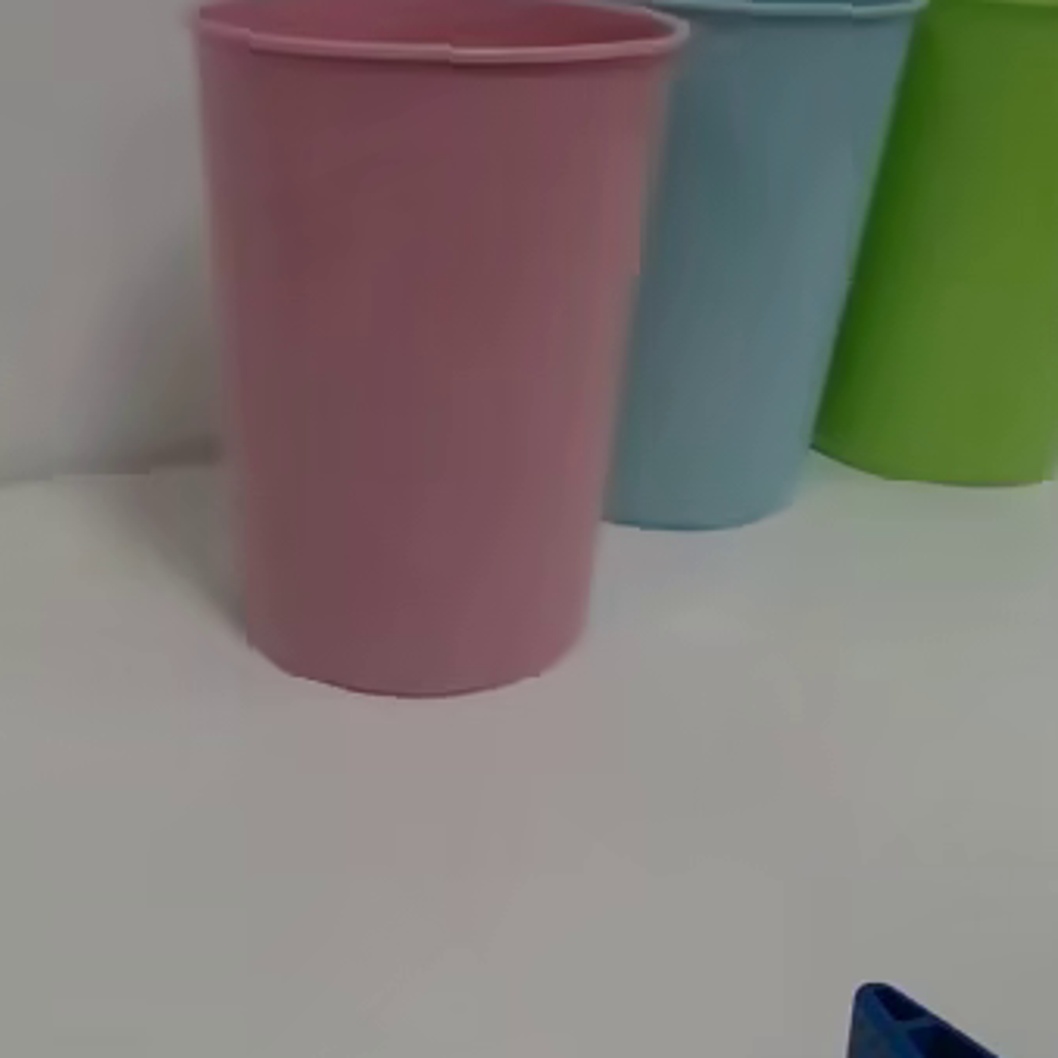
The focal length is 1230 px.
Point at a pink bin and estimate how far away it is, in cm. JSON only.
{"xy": [426, 276], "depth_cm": 37.3}
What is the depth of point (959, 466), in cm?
62.7
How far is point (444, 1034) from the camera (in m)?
0.324
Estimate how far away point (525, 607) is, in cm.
46.1
